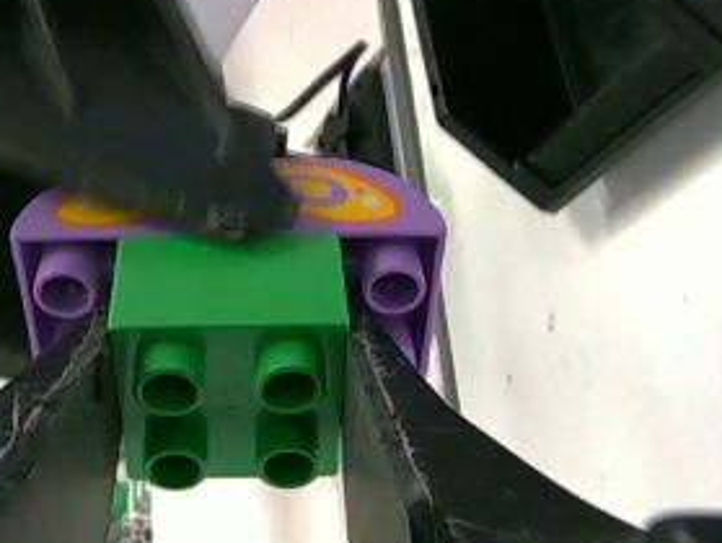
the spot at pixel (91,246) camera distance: 14.7 centimeters.
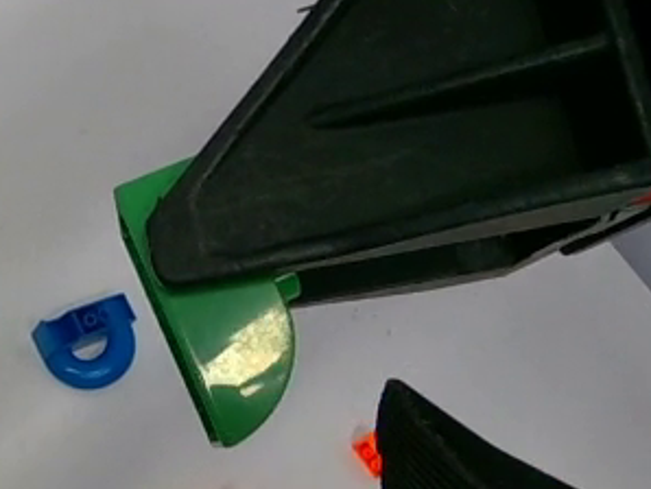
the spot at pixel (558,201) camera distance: 13.4 centimeters.
